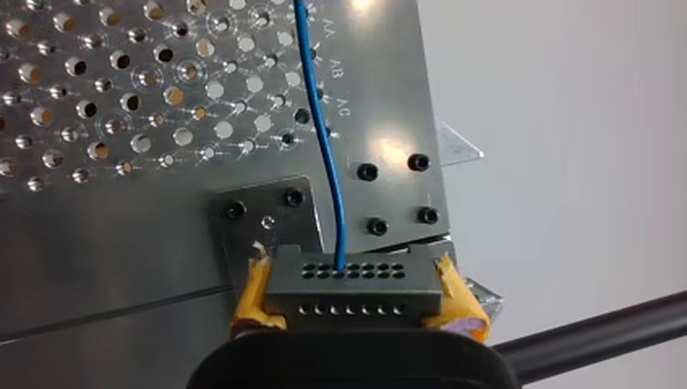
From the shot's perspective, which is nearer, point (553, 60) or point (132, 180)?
point (132, 180)

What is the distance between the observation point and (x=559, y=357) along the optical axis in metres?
0.340

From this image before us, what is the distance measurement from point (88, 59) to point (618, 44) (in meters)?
0.316

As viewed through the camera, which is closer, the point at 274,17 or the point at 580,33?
the point at 274,17

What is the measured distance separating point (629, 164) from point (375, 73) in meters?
0.200

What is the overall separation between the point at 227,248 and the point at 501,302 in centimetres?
17.3

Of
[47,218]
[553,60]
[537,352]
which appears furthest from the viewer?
[537,352]

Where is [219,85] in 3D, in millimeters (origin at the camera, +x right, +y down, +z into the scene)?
(-63, -61, 243)

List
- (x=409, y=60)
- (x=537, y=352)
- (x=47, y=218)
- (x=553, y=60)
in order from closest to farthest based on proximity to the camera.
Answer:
(x=47, y=218) → (x=409, y=60) → (x=553, y=60) → (x=537, y=352)

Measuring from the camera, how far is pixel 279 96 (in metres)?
0.252

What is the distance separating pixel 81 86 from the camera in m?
0.231

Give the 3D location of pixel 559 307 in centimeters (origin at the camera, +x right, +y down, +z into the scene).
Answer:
(15.1, 7.0, 34.6)

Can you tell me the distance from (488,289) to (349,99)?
165mm

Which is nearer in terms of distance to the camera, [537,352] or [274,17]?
[274,17]

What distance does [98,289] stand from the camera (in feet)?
0.796

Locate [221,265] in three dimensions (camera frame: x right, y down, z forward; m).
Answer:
(-0.065, 0.030, 0.254)

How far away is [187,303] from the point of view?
9.93 inches

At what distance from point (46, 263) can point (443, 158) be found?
0.707 feet

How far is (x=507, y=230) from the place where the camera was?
326 millimetres

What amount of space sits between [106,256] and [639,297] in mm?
356

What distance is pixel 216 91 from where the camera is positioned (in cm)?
24.3

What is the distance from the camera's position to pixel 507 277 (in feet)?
1.091

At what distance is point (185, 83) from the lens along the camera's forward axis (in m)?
0.240
